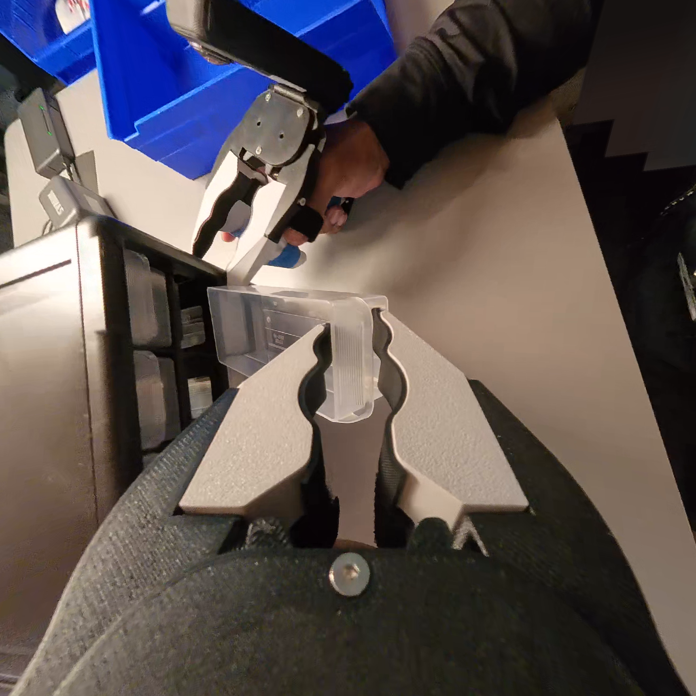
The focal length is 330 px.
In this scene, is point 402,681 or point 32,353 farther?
point 32,353

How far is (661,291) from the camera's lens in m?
0.34

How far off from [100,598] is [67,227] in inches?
7.78

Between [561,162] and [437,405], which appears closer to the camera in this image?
[437,405]

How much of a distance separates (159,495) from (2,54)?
283.1cm

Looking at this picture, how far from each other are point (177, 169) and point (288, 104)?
234mm

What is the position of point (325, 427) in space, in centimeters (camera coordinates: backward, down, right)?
(-35.2, 8.7, -2.5)

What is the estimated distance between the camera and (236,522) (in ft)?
0.20

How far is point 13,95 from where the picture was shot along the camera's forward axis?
6.356 feet

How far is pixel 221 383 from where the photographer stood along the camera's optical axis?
26.2 centimetres

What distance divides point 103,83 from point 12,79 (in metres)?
2.73

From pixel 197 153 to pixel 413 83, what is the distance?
0.26 metres

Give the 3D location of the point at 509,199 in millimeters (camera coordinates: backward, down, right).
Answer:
(-314, -141, 154)

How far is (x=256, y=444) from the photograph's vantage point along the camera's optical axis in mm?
76

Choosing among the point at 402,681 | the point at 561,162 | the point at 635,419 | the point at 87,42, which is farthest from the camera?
the point at 87,42

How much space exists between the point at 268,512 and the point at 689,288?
44.6cm

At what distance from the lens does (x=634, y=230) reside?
1.149 feet

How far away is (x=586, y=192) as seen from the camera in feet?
1.07

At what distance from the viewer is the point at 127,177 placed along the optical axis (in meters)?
0.47

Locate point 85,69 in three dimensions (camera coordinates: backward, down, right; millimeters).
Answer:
(-560, -466, -440)

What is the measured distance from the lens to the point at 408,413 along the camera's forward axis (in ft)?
0.28

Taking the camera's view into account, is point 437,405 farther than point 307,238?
No

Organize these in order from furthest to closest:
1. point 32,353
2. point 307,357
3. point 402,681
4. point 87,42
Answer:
point 87,42
point 32,353
point 307,357
point 402,681
